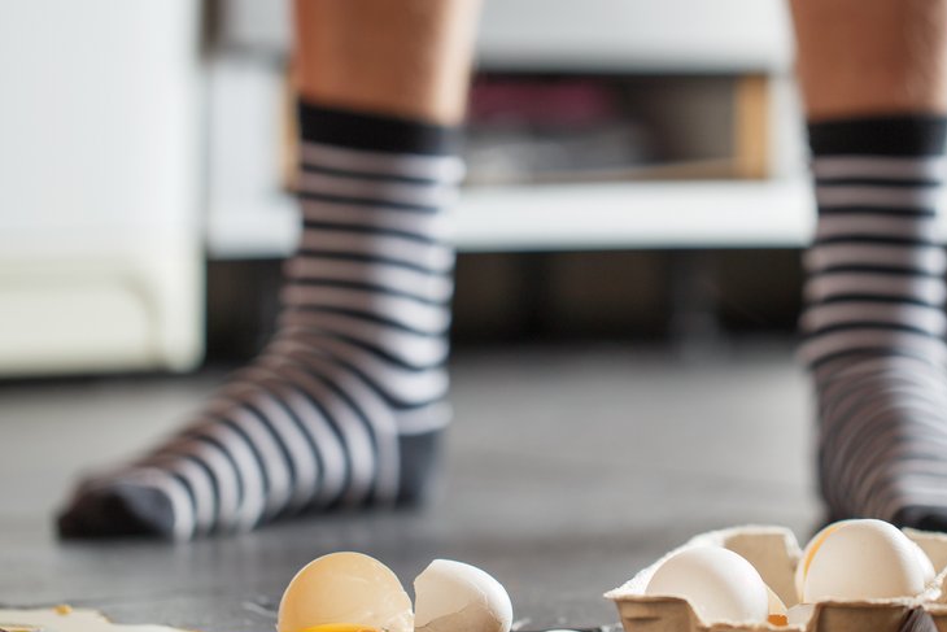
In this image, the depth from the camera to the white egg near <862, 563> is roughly 83.5 centimetres.
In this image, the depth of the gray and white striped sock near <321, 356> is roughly 122.7 centimetres.
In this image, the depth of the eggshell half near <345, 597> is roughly 87.1 centimetres.
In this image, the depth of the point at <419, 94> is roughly 122.5 centimetres.
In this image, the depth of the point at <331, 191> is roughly 122.9 centimetres.
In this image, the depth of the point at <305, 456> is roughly 119.9 centimetres.
